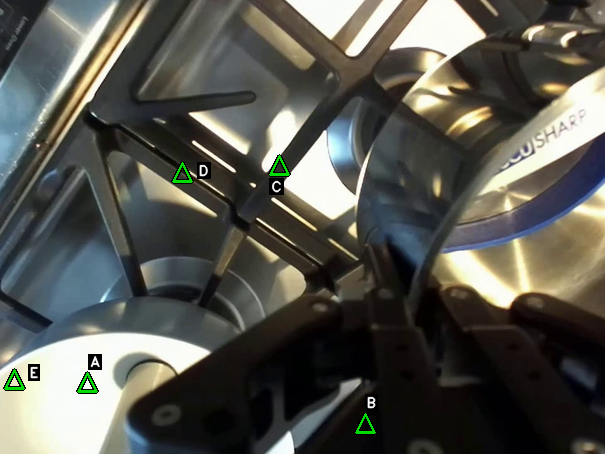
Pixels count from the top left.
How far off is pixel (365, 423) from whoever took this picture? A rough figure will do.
Roughly 8 centimeters
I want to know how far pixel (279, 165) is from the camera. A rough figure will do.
Roughly 28 centimeters
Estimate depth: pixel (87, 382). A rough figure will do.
Roughly 30 centimeters
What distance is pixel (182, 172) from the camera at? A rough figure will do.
Roughly 30 centimeters
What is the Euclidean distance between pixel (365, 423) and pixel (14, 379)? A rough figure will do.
Roughly 23 centimeters
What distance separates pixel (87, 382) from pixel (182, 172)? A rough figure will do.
Roughly 15 centimeters
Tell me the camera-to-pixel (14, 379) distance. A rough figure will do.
Roughly 24 centimeters
